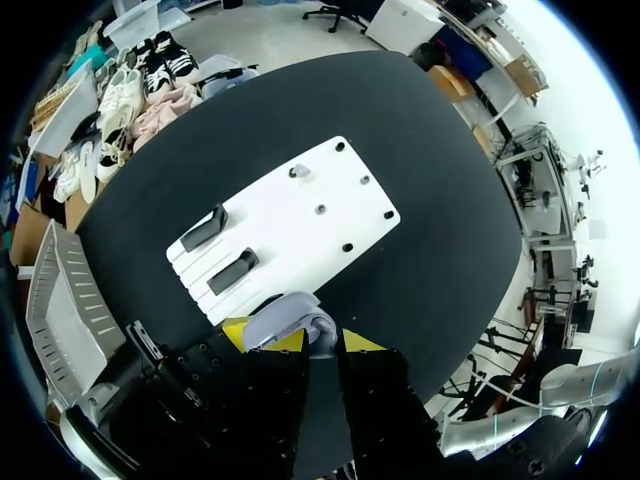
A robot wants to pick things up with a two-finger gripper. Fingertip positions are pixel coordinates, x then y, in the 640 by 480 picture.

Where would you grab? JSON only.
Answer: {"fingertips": [[225, 257], [246, 285]]}

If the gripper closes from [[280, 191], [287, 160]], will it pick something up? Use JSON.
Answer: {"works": false, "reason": "slips"}

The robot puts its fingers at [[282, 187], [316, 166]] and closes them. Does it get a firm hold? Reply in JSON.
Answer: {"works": true}

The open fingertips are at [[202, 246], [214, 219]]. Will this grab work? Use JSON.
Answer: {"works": false, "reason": "too_narrow"}

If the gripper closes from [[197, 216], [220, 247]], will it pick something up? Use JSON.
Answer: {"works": true}

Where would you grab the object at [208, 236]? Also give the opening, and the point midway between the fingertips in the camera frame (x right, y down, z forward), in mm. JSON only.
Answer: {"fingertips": [[199, 217], [218, 245]], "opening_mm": 44, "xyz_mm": [-140, -24, 228]}

